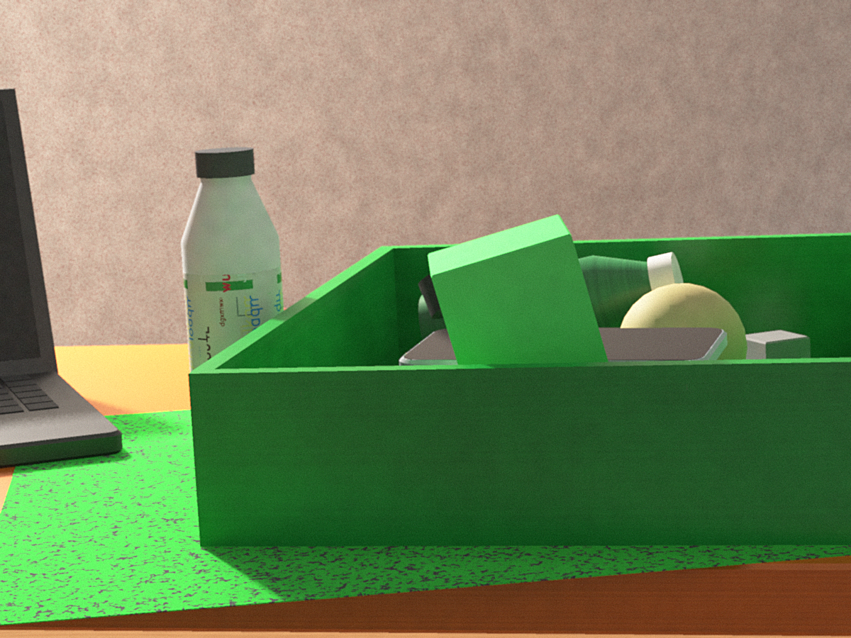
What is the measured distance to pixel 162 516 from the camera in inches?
39.26

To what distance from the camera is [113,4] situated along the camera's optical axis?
14.806 ft

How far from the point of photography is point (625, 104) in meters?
5.46

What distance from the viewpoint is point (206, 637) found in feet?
10.51

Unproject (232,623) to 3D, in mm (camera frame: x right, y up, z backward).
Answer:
(-80, -126, -916)

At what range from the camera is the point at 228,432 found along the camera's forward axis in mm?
930

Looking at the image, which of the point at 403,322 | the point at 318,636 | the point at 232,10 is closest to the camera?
the point at 403,322

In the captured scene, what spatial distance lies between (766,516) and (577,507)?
77 mm

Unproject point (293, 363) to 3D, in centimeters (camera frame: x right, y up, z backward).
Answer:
(-6.4, -2.1, -106.8)

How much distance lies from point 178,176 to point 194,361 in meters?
3.55

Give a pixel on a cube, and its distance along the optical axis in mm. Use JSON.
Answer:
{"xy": [517, 298], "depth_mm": 937}

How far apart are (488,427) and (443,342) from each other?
0.506ft

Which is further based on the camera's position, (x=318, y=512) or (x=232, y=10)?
(x=232, y=10)

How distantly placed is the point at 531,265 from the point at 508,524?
110 mm

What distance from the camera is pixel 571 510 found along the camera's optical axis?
0.91 m

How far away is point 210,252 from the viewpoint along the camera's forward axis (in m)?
1.12

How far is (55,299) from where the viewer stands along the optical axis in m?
4.49

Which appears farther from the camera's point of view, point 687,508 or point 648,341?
point 648,341
